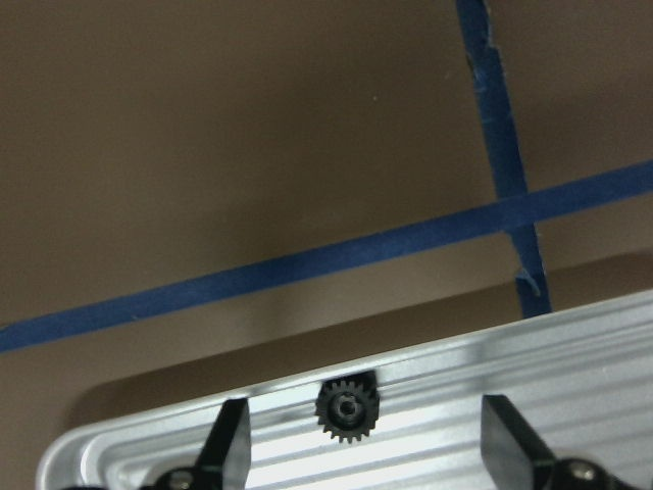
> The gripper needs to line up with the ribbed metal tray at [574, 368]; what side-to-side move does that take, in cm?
Right by 7.2 cm.
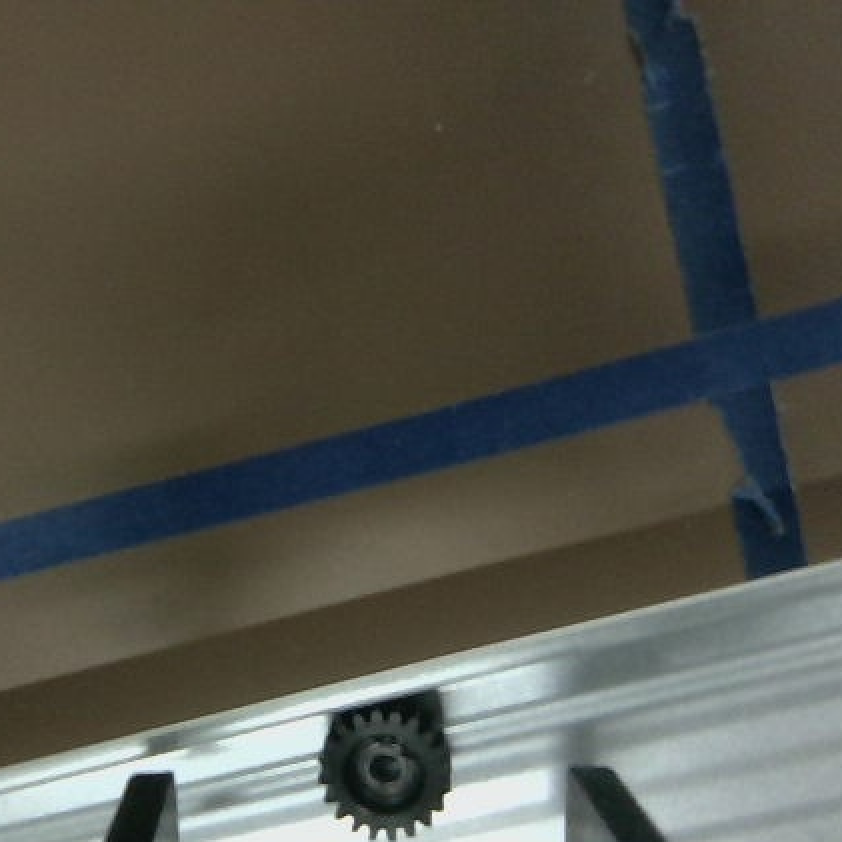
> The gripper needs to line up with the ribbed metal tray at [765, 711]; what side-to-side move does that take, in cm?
Right by 6.5 cm.
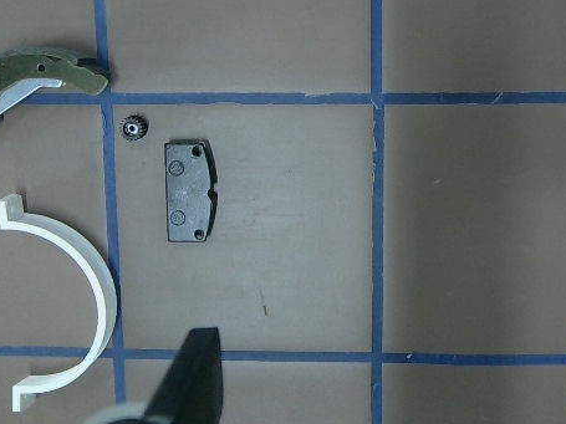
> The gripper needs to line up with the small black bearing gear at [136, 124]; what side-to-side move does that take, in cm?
Left by 20.1 cm.
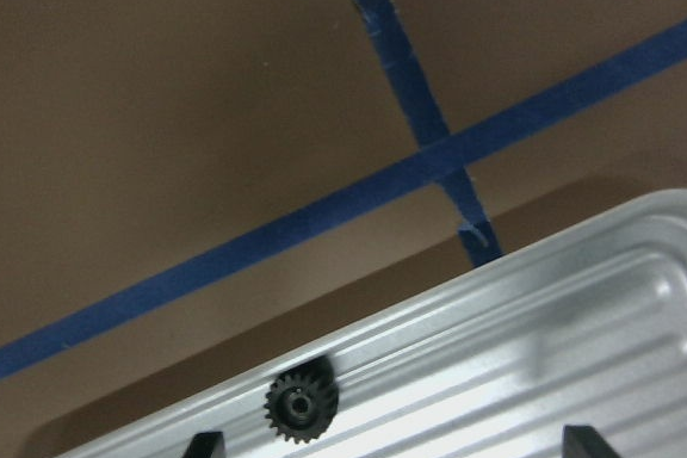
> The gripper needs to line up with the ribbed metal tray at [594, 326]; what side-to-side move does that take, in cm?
Right by 6.1 cm.
